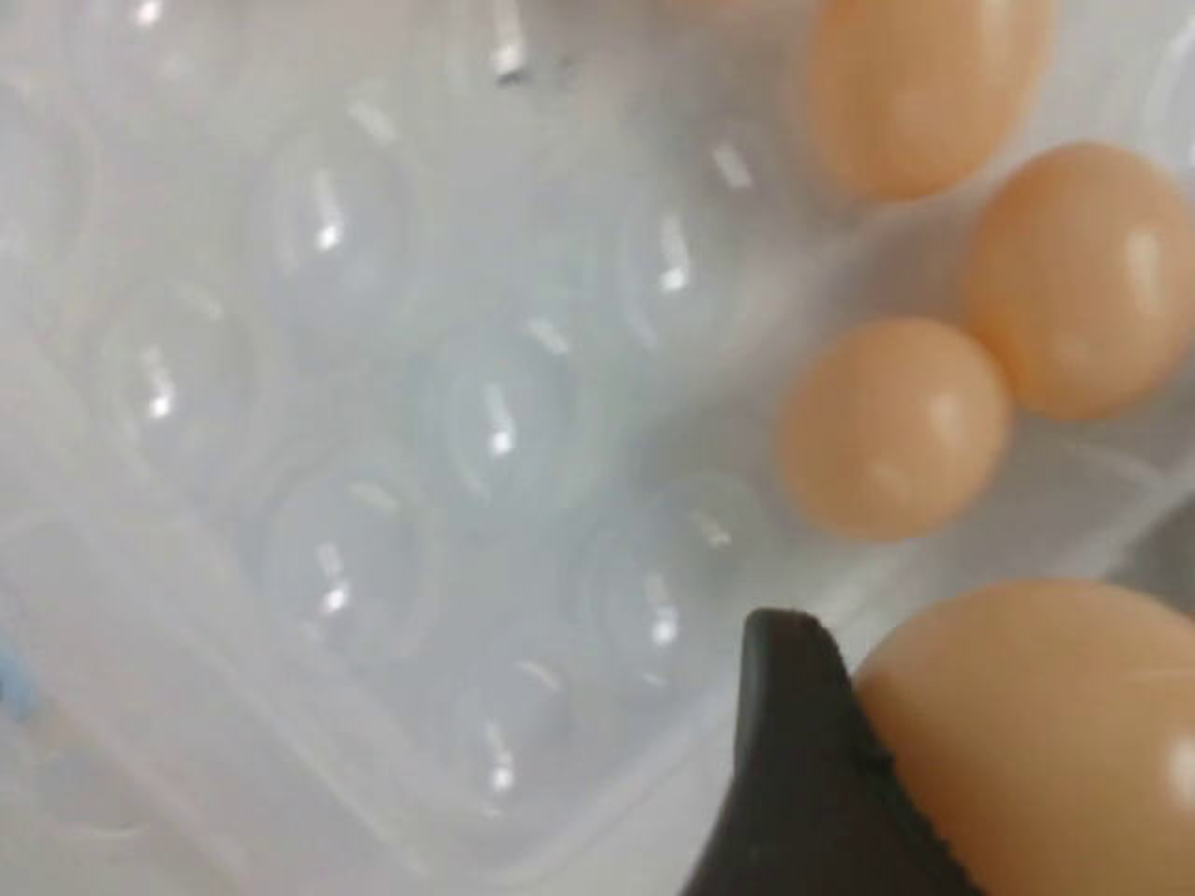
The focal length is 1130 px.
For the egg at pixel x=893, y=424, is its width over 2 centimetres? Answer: yes
